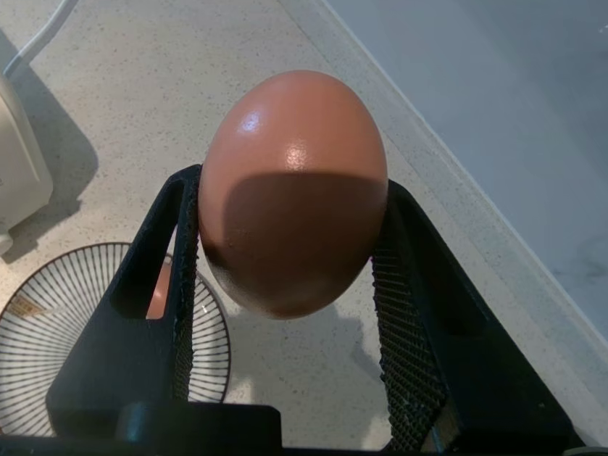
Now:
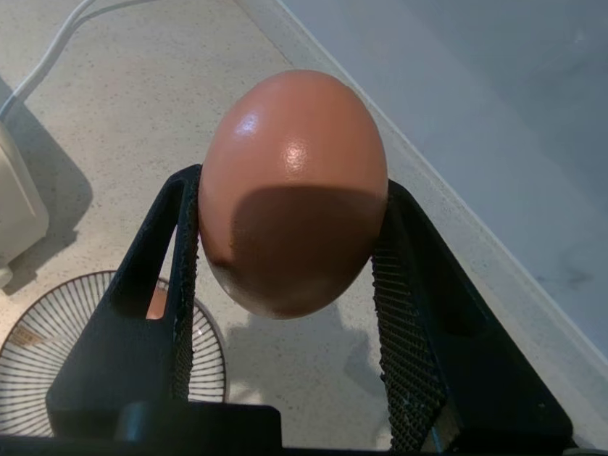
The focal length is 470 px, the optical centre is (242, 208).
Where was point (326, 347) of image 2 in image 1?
[334, 331]
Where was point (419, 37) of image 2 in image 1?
[447, 13]
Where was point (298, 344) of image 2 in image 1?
[305, 327]
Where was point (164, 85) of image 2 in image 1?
[176, 53]
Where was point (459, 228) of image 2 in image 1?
[474, 216]
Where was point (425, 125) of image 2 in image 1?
[447, 107]
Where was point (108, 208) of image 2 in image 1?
[114, 178]
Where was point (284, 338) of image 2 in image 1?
[292, 321]
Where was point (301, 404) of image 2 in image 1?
[305, 389]
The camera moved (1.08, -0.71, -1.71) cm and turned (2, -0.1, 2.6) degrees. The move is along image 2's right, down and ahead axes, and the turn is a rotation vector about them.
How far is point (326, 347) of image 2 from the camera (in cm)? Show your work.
In image 1: (334, 331)
Lens distortion: small
Corrected for the turn = (334, 331) rotated by (-2, 0.1, -2.6) degrees = (342, 344)
Shift in x = 342 − 326 = 16 px
Pixels from centre = 342 − 242 = 100 px
Depth = (focal length × move right − pixels from centre × move ahead) ÷ shift = (470 × 1.08 − 100 × (-1.71)) ÷ 16 = (507.6 − (-171)) ÷ 16 = 678.6 ÷ 16 = 42.4 cm
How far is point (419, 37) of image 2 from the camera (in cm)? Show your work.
In image 1: (447, 13)
Lens distortion: small
Corrected for the turn = (447, 13) rotated by (-2, 0.1, -2.6) degrees = (437, 23)
Shift in x = 437 − 419 = 18 px
Pixels from centre = 437 − 242 = 195 px
Depth = (focal length × move right − pixels from centre × move ahead) ÷ shift = (470 × 1.08 − 195 × (-1.71)) ÷ 18 = (507.6 − (-333.45)) ÷ 18 = 841.05 ÷ 18 = 46.7 cm
